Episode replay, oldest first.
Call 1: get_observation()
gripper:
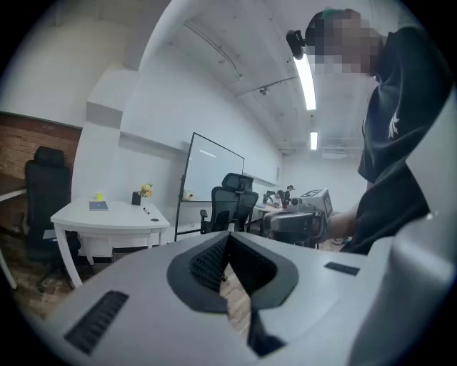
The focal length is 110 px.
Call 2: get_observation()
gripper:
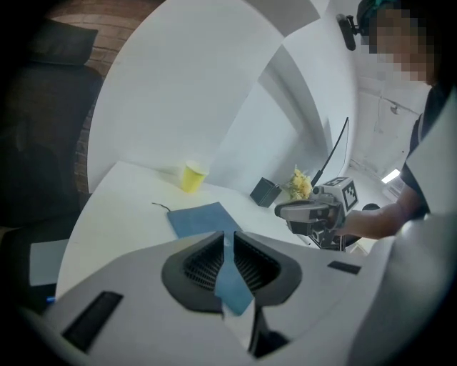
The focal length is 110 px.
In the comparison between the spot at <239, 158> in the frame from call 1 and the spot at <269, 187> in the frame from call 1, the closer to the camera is the spot at <239, 158> in the frame from call 1.
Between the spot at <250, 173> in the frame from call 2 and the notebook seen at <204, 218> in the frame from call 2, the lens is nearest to the notebook seen at <204, 218> in the frame from call 2.
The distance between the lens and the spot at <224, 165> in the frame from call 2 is 0.65 metres.
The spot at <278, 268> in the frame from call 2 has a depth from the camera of 0.05 metres.
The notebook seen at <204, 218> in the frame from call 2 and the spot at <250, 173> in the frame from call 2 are 0.60 metres apart.
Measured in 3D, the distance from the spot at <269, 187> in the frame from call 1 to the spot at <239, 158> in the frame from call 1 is 2.71 metres.
